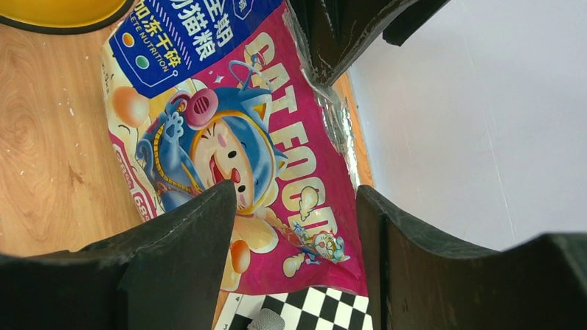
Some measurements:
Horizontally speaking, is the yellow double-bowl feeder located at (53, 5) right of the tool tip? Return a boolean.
False
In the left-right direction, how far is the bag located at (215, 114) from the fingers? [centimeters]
Left: 6.5 centimeters.
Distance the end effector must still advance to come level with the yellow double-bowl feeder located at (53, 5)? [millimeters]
260 millimeters.
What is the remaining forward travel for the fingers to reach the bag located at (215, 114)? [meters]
0.095 meters.
